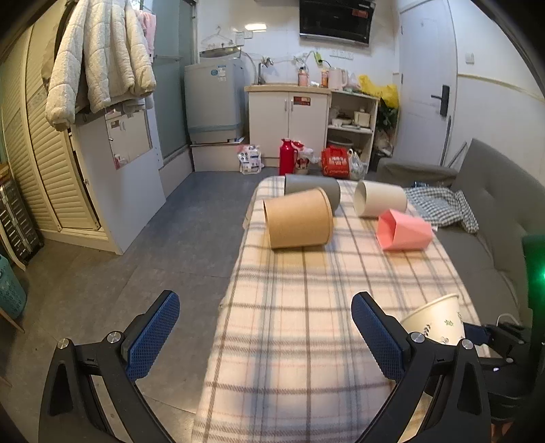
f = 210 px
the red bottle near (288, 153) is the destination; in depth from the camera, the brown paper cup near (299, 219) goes farther
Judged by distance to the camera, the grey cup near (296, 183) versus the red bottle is closer.
